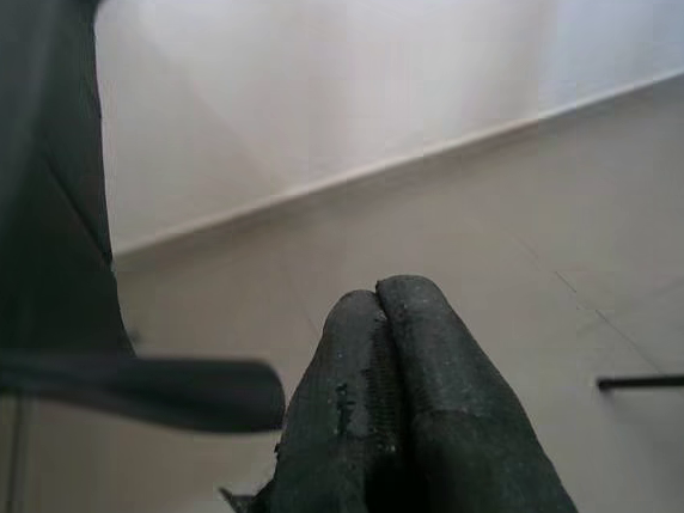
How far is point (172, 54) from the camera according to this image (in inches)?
34.63

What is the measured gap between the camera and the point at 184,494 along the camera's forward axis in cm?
83.6

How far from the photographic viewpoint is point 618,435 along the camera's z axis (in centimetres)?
84.8

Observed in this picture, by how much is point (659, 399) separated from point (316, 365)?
1.025 meters

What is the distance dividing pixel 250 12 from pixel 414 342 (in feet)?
3.104

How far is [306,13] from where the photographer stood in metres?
0.923

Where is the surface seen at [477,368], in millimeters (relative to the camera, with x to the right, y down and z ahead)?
(19, 16, 68)

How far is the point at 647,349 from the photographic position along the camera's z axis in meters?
0.937

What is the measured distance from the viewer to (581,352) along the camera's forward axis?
37.13 inches

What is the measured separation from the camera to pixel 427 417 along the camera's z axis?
62 millimetres

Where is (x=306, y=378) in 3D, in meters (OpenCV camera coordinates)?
(-0.005, 0.018, 0.072)

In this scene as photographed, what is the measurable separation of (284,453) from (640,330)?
3.581ft

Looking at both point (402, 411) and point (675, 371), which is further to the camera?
point (675, 371)

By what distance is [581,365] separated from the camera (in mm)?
925

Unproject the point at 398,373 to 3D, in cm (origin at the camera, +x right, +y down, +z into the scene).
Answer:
(0.8, 1.7, 7.0)

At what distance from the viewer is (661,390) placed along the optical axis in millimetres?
890

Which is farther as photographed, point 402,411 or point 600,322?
point 600,322

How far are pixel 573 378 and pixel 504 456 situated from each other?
968 mm

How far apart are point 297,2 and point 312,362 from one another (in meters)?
0.962

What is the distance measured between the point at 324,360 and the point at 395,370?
0.035 feet
